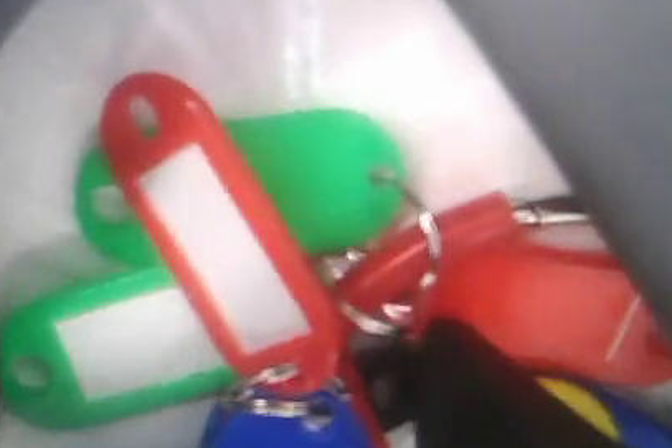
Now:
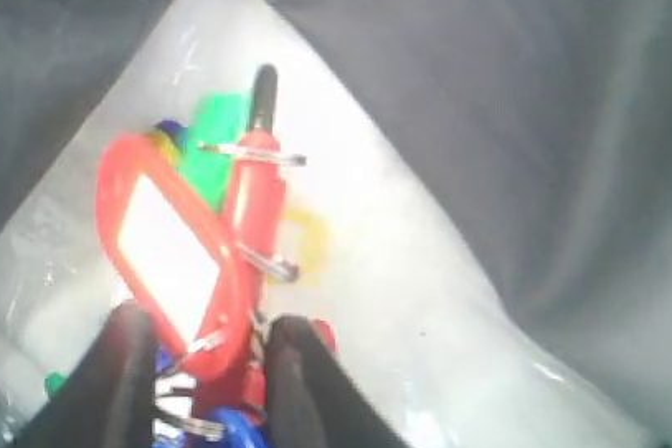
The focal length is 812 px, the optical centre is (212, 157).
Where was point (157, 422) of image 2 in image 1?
moved
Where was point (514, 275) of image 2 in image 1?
out of view
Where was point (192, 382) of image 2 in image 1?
moved
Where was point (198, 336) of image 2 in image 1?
moved
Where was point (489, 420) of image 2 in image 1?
out of view
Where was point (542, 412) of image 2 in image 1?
out of view
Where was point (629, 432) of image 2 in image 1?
out of view
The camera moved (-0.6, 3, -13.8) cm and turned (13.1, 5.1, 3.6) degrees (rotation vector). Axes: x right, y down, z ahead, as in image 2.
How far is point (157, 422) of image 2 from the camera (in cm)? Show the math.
Match in image 1: it moved, so can't triangulate
Depth by eye ≈ 8.8 cm
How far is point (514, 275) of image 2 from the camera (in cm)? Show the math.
Match in image 1: out of view, so can't triangulate
Depth by eye ≈ 22.4 cm
